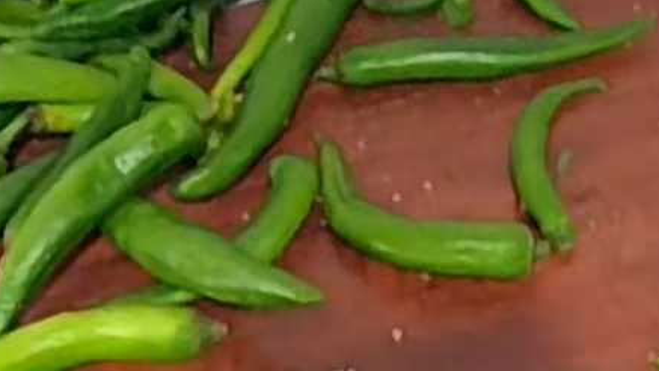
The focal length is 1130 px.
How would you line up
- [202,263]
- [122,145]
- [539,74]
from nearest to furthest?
[202,263] → [122,145] → [539,74]

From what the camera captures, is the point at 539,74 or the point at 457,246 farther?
the point at 539,74

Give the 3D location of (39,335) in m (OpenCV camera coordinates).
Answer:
(-0.111, 0.057, 0.428)

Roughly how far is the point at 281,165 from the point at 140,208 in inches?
2.46

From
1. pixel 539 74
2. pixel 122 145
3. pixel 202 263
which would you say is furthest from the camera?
pixel 539 74

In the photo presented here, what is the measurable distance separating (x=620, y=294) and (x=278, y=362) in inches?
5.31

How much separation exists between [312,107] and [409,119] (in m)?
0.045

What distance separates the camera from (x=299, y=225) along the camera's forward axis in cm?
46.9

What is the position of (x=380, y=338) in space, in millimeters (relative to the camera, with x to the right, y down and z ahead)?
(20, 59, 435)

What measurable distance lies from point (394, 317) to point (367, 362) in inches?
0.90

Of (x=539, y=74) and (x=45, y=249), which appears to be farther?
(x=539, y=74)

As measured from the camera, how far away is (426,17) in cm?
55.4

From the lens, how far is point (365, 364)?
42.8 cm

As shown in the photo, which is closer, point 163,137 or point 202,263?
point 202,263

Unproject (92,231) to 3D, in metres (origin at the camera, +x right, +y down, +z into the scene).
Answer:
(-0.099, 0.019, 0.471)

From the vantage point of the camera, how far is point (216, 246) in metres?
0.425

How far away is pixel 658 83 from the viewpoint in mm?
509

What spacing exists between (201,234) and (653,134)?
202mm

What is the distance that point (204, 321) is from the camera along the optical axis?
432mm

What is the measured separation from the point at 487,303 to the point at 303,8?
17.4 centimetres

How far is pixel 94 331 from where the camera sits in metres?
0.425

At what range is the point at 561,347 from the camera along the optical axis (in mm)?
426

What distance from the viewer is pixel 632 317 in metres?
0.431
